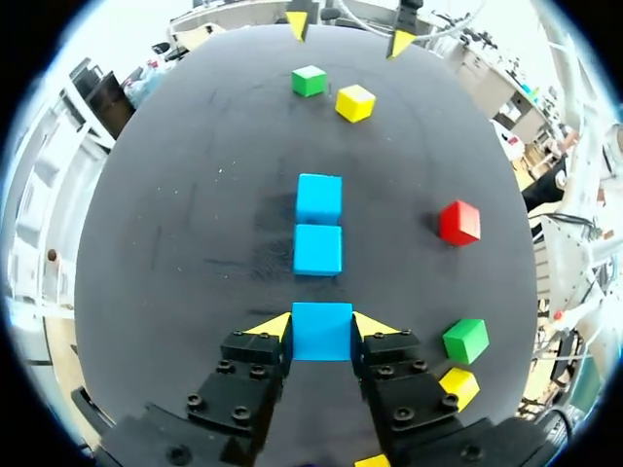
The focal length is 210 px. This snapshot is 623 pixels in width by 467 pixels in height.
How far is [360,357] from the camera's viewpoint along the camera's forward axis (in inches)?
2.95

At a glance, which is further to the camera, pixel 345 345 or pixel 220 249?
pixel 220 249

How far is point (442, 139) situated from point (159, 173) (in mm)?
352

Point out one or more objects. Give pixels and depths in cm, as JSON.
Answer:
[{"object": "blue cube", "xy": [321, 338], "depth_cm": 9.5}, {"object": "table", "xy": [174, 224], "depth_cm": 15.4}]

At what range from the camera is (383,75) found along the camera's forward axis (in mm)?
252

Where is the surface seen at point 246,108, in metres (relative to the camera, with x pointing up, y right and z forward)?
(0.157, -0.090, 0.200)

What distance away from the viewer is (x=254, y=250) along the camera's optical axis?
156 mm

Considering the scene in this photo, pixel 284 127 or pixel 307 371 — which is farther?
pixel 284 127

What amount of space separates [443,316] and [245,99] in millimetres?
328

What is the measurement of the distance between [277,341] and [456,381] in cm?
16.8

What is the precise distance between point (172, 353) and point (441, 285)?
0.817ft

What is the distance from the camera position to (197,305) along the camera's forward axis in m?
0.137

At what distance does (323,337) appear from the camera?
0.096 meters

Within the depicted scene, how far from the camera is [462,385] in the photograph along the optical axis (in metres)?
0.108

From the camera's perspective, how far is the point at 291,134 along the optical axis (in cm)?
19.2

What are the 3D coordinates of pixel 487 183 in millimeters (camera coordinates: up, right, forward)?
(76, 230, 208)

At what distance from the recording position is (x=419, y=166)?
19.7 cm

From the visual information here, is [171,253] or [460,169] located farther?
[460,169]
